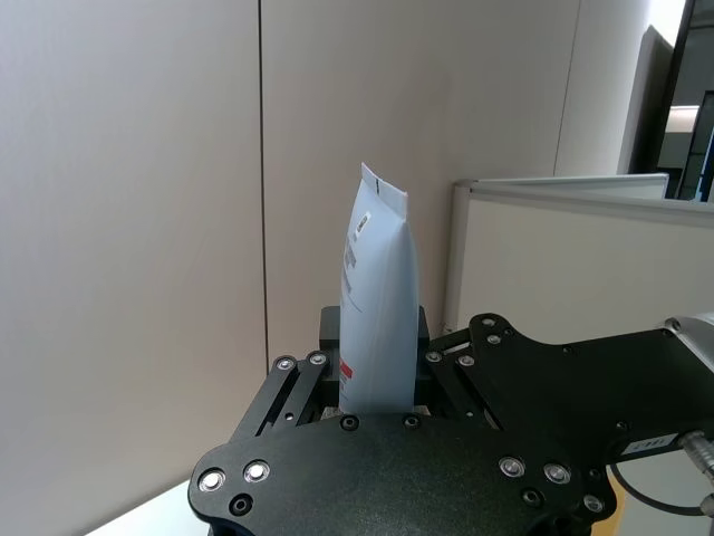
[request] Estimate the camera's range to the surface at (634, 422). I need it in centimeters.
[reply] about 14.1 centimeters
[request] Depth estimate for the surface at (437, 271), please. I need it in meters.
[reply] about 0.895 meters
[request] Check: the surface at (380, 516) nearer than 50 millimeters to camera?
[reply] no
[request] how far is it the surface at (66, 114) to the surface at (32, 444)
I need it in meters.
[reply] about 0.302 meters
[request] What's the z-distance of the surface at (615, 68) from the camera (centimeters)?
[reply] about 135.0 centimeters
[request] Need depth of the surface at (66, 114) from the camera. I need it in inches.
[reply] about 14.6 inches
